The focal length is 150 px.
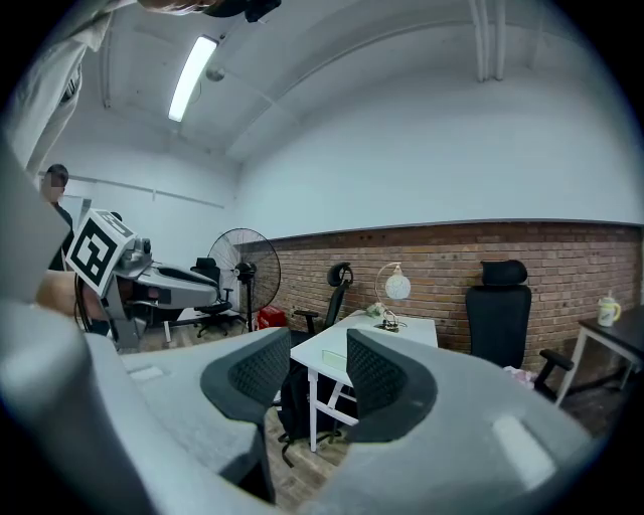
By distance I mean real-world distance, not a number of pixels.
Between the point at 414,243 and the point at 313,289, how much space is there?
1.039m

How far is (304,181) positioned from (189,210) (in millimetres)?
2030

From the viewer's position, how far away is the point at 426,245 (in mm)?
979

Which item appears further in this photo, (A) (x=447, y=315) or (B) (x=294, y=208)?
(B) (x=294, y=208)

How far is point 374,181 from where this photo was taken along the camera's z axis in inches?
43.13

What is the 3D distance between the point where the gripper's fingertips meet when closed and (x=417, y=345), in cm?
7.2

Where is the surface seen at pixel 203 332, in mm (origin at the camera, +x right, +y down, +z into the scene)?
(-1731, 1165, 1810)

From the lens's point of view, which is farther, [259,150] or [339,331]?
[259,150]

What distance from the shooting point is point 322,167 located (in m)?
1.406

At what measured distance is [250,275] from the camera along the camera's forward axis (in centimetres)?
130.6

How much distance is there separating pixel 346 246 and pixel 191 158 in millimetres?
2970

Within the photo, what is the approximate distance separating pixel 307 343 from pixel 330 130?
1915mm

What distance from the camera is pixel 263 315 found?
5.758 ft

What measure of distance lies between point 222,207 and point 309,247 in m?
2.014

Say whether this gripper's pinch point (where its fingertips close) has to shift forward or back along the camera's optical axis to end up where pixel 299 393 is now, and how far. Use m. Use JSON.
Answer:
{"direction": "forward", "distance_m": 0.607}

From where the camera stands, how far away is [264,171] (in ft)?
6.797

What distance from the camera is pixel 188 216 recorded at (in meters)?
2.006

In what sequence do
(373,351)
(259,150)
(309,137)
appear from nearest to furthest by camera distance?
1. (373,351)
2. (309,137)
3. (259,150)

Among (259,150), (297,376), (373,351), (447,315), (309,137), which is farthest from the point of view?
(259,150)

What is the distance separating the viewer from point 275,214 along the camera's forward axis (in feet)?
5.965

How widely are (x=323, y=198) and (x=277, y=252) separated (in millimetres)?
973

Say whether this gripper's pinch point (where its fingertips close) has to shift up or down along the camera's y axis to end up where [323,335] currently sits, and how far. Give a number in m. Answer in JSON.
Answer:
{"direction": "down", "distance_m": 0.388}

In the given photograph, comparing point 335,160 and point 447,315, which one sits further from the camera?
point 335,160

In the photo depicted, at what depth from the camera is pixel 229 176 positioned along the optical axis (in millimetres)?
2497

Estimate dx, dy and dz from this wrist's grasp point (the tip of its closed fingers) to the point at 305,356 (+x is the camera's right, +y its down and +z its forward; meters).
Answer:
(-0.052, 0.379, 0.467)

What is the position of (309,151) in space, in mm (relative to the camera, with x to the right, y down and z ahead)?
(-113, -1173, 1531)

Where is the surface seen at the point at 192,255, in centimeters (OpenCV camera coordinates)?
(-207.9, 2.0, 207.8)
